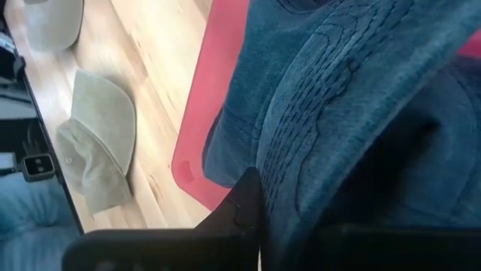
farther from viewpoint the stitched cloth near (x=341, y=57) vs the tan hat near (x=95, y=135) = the tan hat
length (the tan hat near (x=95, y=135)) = 18.9cm
